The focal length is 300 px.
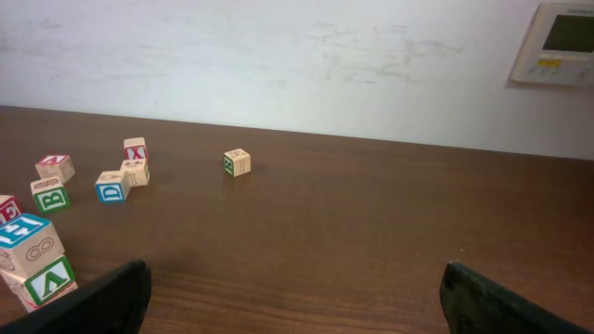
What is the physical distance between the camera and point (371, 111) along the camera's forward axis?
601mm

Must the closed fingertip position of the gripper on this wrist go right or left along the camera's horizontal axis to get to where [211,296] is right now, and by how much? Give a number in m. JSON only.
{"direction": "left", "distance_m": 0.077}

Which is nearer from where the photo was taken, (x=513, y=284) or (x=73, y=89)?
(x=513, y=284)

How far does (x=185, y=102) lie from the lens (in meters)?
0.632

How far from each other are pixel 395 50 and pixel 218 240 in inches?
17.48

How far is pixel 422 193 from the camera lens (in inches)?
17.96

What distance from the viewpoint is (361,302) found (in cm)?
28.2

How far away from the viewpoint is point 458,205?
435 mm

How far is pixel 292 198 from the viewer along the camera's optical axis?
0.425 m

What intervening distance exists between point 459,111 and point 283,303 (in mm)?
509

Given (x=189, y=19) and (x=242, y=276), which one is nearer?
(x=242, y=276)

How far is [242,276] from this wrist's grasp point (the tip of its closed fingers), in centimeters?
22.4

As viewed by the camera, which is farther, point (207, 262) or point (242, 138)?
point (242, 138)

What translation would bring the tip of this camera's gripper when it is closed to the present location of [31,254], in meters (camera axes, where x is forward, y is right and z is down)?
(0.119, -0.189, 0.029)

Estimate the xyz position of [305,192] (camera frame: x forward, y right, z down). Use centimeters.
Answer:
(43.8, 1.7, 3.8)

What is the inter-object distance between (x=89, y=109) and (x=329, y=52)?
0.537 meters

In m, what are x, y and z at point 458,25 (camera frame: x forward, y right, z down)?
(0.509, 0.281, -0.240)

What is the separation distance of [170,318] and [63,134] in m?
0.481

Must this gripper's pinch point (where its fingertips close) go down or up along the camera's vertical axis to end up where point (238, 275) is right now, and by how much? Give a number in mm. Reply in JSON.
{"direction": "down", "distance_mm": 75}

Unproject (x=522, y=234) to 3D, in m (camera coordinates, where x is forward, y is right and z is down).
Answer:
(0.385, 0.295, 0.088)

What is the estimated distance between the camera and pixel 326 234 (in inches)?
14.26

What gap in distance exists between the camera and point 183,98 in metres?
0.629

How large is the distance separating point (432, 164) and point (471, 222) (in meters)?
0.162

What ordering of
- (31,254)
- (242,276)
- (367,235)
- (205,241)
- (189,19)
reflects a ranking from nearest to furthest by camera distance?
(31,254), (242,276), (205,241), (367,235), (189,19)

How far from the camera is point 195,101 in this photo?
630 millimetres

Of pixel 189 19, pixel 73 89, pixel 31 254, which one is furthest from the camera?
pixel 73 89

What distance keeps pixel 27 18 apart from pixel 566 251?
95.9 cm
